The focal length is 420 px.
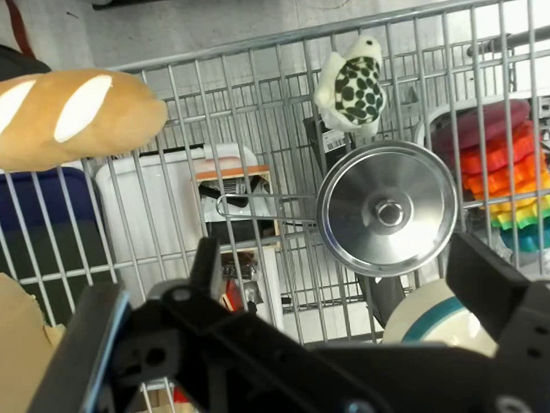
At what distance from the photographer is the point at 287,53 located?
97.3 cm

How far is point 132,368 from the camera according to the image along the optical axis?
4.24 inches

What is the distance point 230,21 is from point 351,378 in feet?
3.33

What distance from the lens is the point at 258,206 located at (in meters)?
0.73

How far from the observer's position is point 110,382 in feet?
0.28

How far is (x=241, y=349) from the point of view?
87mm

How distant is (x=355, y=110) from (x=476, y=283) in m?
0.18

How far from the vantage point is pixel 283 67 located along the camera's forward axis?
97.8 cm

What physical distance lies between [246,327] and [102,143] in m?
0.23

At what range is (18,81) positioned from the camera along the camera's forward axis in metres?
0.27

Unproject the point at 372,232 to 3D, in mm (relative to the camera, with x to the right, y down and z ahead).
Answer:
(73, 20, 320)

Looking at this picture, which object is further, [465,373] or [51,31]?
[51,31]

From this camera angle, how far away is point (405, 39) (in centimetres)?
94.6

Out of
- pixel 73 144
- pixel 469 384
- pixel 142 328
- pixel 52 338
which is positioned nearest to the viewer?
pixel 469 384

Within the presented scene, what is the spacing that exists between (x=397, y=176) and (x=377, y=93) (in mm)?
61

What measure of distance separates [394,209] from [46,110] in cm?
24.6

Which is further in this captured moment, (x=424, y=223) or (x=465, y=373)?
(x=424, y=223)

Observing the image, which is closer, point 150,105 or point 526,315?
point 526,315

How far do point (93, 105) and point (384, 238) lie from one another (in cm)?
22.4

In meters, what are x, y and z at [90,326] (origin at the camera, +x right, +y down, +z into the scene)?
(-0.045, 0.029, 0.101)

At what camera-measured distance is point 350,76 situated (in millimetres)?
288

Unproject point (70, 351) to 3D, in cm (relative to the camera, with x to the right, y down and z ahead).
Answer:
(-4.6, 3.3, 9.3)

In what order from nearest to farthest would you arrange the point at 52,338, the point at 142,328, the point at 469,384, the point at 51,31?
the point at 469,384, the point at 142,328, the point at 52,338, the point at 51,31
